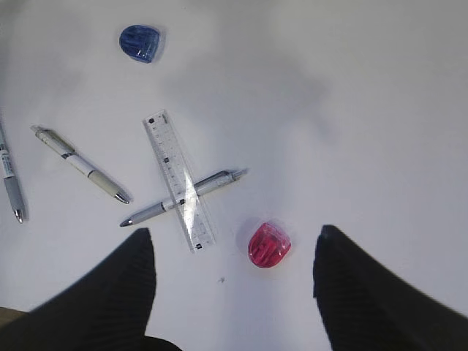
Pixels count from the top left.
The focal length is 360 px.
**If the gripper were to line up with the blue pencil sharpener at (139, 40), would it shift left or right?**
left

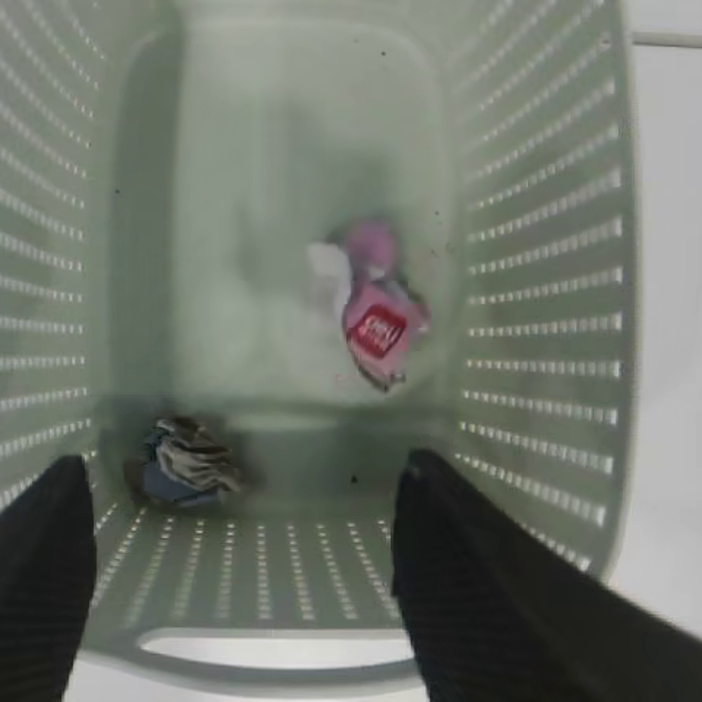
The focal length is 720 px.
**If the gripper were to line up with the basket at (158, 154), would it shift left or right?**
left

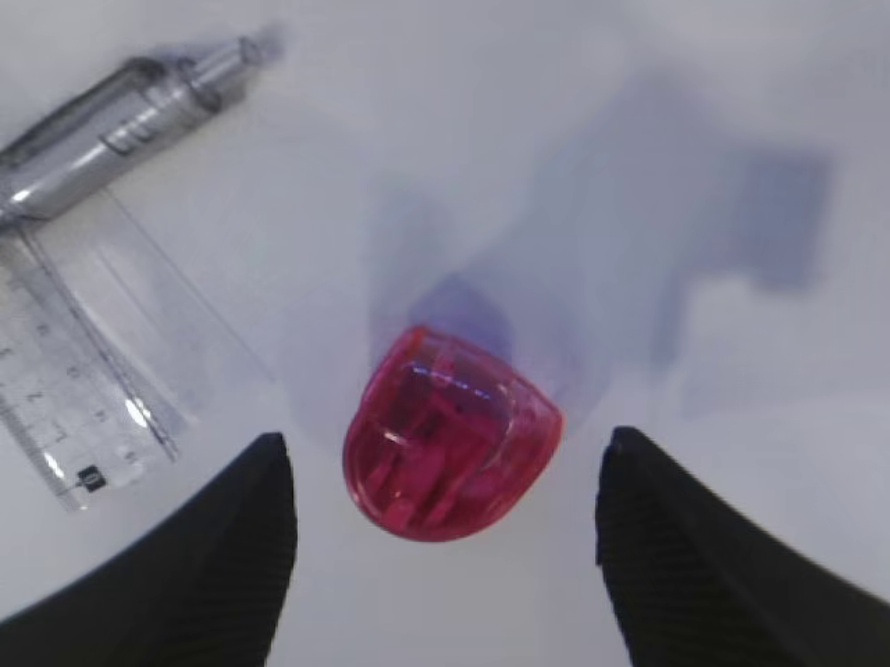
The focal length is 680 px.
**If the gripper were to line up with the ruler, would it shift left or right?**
left

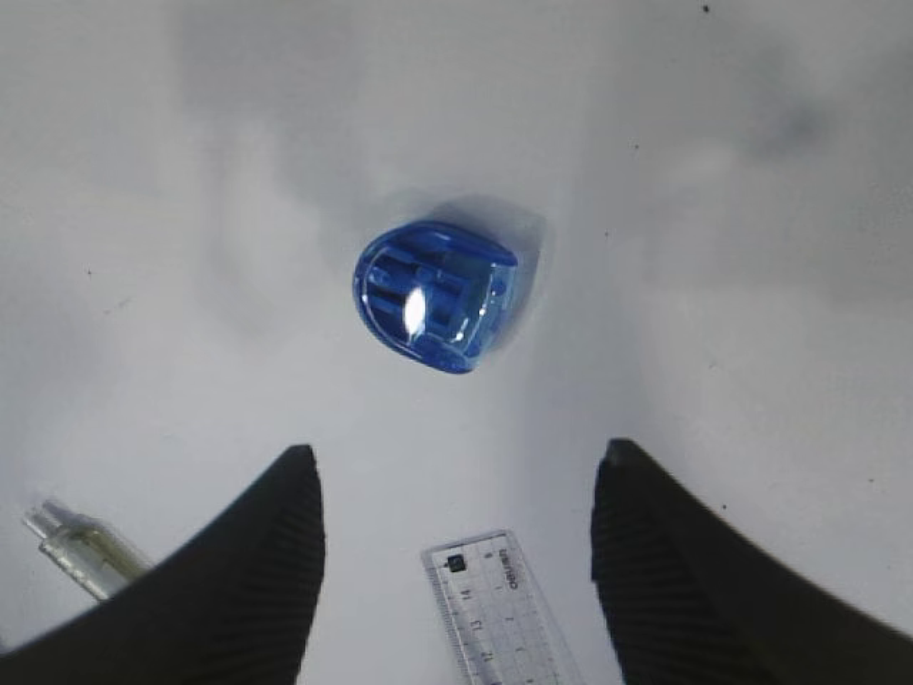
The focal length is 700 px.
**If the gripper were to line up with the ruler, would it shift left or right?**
right

